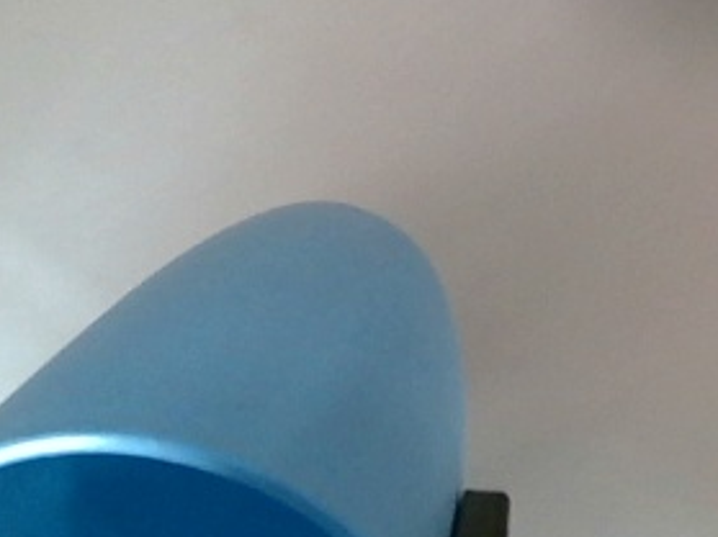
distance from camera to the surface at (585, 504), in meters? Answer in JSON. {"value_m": 0.566}
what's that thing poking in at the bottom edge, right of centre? it's a small dark, blocky piece with rounded corners, but it's hard to tell what it belongs to.
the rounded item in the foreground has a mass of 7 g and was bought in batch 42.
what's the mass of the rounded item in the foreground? its mass is 7 g.
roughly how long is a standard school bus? a full-size school bus is usually around 11 to 12 metres long.
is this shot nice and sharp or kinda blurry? soft and a bit blurry
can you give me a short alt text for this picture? a close-up of a smooth blue cup-like object against a plain pale background.
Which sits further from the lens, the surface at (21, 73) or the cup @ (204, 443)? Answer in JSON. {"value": "surface at (21, 73)"}
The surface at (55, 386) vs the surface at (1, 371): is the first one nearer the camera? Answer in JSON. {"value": true}
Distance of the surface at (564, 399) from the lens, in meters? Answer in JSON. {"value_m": 0.512}
